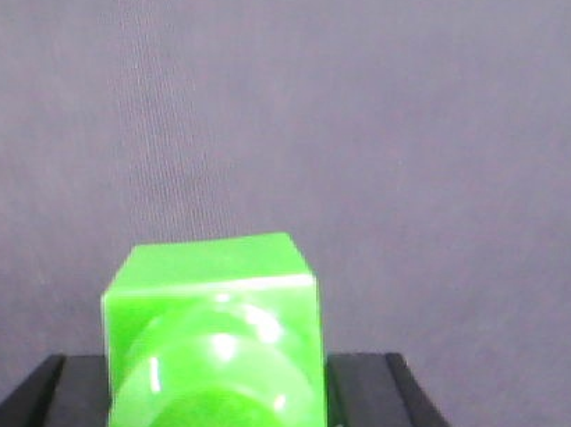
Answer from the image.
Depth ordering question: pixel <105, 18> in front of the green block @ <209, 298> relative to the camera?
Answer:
No.
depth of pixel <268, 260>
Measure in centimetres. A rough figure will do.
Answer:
11 centimetres.
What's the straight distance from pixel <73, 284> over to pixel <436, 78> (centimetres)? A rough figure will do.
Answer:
27 centimetres.
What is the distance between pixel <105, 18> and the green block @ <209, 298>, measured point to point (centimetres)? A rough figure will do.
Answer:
40 centimetres.
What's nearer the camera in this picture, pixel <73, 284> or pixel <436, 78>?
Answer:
Pixel <73, 284>.
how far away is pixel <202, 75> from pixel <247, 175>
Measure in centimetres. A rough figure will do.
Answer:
8 centimetres.
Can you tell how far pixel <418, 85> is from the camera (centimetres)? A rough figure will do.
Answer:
46 centimetres.
